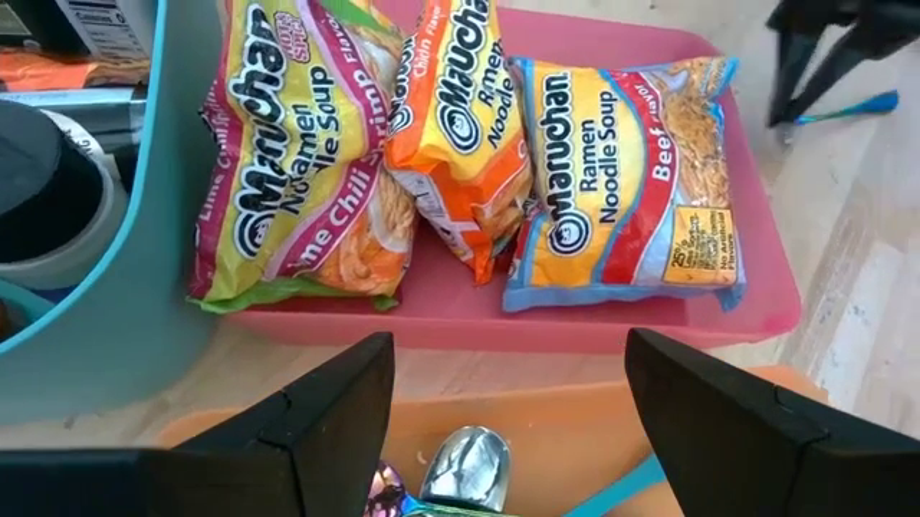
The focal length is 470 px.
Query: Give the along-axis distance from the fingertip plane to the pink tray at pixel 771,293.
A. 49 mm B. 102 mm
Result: B.
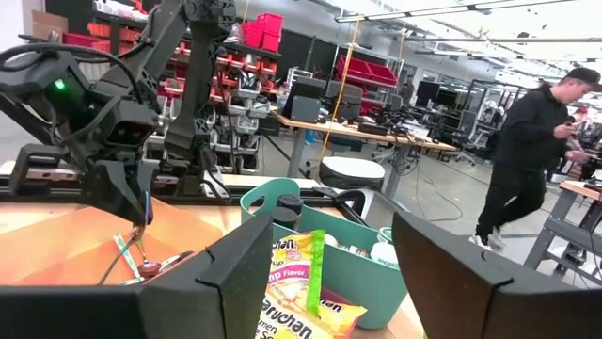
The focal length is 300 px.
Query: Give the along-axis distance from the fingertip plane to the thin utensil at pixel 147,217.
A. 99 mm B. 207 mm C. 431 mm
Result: B.
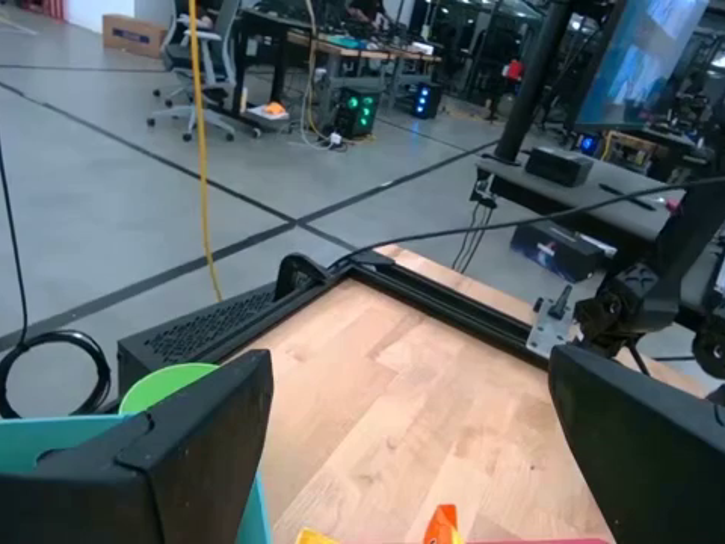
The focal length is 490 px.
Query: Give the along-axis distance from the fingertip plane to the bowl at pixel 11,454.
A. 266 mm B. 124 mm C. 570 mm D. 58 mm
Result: B.
